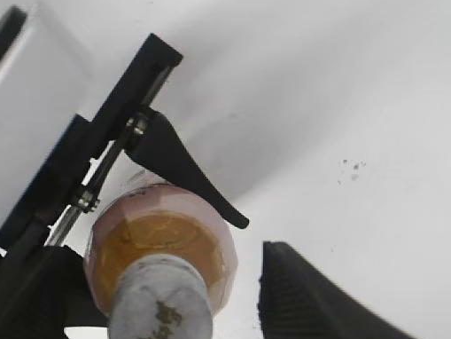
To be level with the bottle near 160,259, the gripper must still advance 0.8 centimetres.
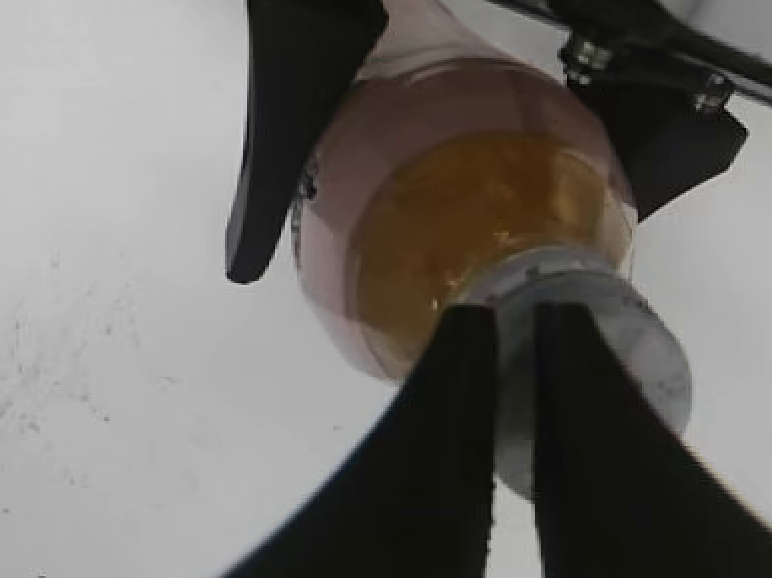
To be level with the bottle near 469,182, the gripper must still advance 3.4 centimetres.
